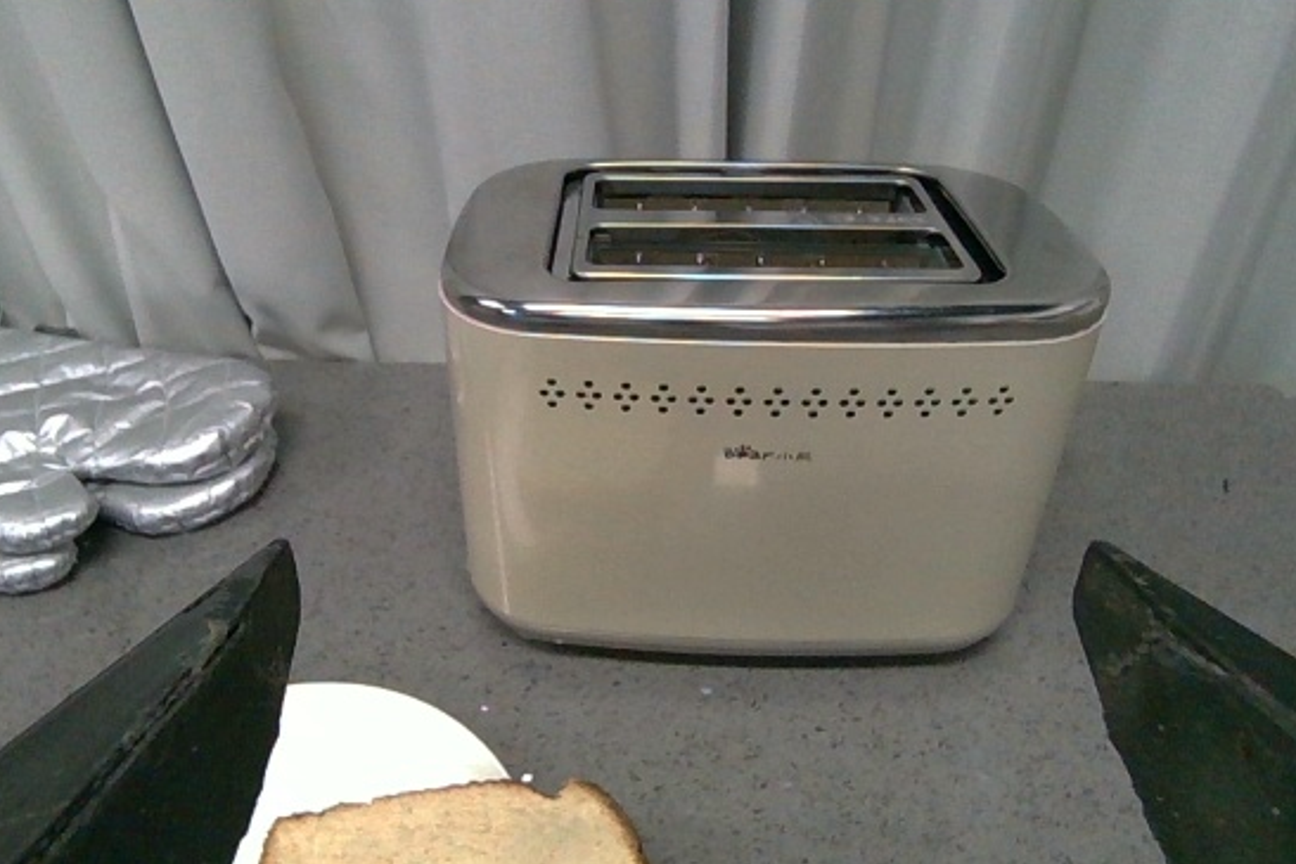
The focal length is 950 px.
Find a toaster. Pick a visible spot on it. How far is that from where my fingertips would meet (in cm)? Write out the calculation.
Where the fingertips would meet: at (664, 566), depth ~ 10.0 cm
Toaster: at (766, 417), depth ~ 33.9 cm
Forward = object depth - fingertip depth = 33.9 - 10.0 = 23.9 cm
Right of the fingertips ~ 5.5 cm
Down from the fingertips ~ 0.0 cm
Distance = sqrt(forward**2 + right**2 + down**2) = sqrt(23.9**2 + 5.5**2 + 0.0**2) = 24.5 cm
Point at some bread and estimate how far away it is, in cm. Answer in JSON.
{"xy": [453, 853], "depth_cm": 31.3}
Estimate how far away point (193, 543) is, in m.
0.487
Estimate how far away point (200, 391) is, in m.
0.523
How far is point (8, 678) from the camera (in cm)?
41.5
